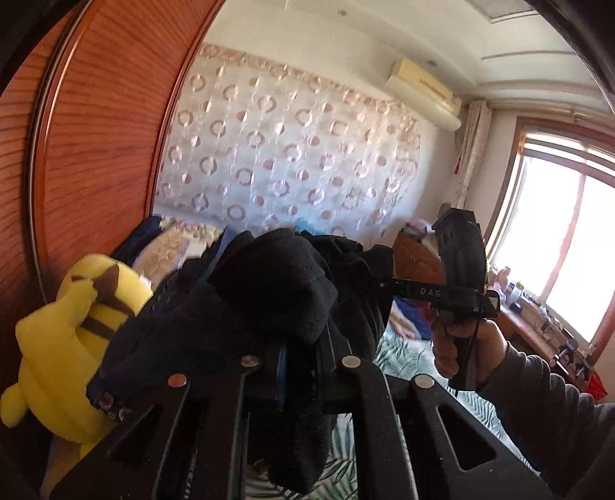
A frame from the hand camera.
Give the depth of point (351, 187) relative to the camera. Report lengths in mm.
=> 1982 mm
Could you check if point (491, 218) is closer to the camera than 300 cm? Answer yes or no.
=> yes
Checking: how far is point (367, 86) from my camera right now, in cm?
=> 158.0 cm
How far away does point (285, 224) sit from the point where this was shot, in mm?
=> 2053 mm
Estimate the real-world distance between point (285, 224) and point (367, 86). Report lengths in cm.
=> 145.0 cm
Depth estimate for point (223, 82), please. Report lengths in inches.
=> 55.6 in
